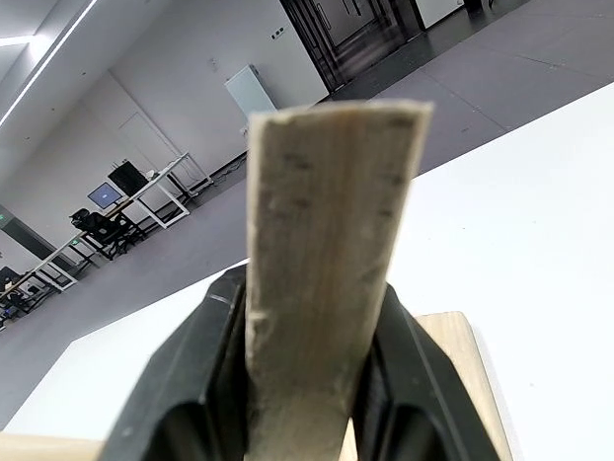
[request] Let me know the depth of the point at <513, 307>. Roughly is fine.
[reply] 212 millimeters
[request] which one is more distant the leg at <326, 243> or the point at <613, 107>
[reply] the point at <613, 107>
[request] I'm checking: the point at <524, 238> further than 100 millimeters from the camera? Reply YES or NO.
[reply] YES
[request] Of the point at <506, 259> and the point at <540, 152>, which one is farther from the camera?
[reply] the point at <540, 152>
